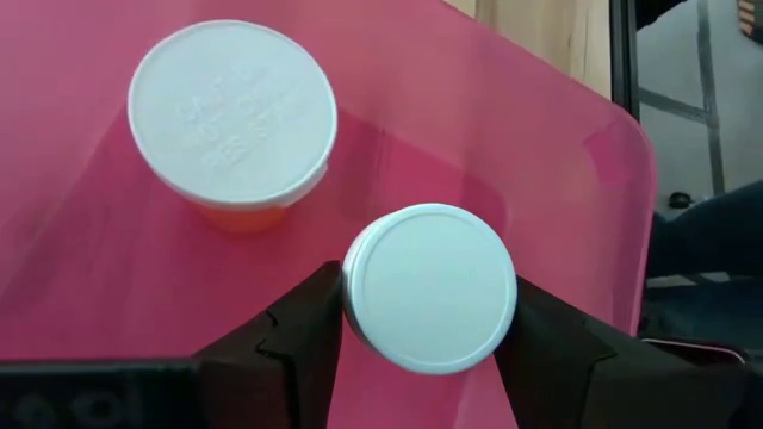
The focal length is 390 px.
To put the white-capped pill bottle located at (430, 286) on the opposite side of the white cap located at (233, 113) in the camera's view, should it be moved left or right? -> left
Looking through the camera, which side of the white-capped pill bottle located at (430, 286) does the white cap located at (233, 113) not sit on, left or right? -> right
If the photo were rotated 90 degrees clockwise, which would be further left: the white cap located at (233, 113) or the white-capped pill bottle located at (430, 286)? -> the white-capped pill bottle
